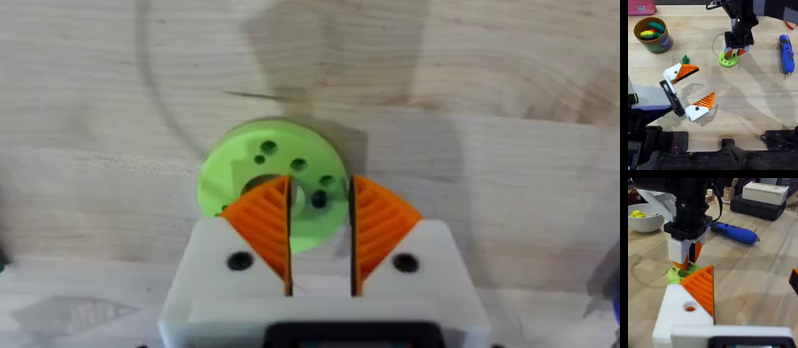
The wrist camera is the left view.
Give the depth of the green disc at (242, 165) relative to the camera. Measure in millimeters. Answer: Maybe 196 mm.
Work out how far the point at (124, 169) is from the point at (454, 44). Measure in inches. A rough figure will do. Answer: Around 8 in, point to point.
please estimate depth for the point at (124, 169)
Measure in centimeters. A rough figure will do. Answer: It's roughly 22 cm from the lens.
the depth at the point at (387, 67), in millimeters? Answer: 189 mm from the camera.
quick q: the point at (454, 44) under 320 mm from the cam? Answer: yes
